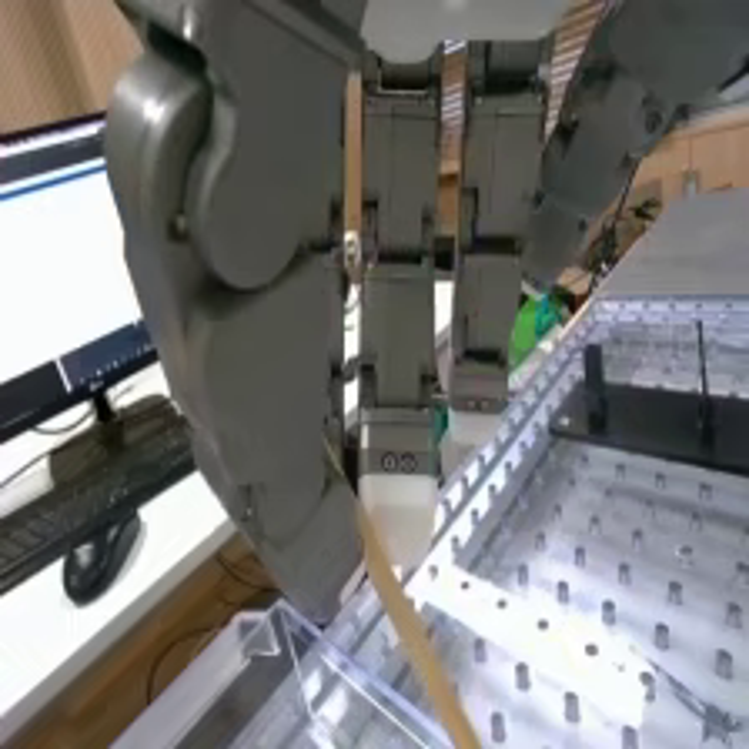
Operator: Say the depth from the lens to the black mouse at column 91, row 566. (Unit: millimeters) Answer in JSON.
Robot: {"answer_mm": 483}
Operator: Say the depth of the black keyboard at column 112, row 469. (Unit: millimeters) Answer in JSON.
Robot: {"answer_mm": 679}
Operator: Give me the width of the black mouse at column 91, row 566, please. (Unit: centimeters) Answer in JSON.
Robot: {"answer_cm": 4.3}
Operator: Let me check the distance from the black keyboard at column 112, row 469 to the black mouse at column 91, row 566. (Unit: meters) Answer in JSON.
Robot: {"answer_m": 0.222}
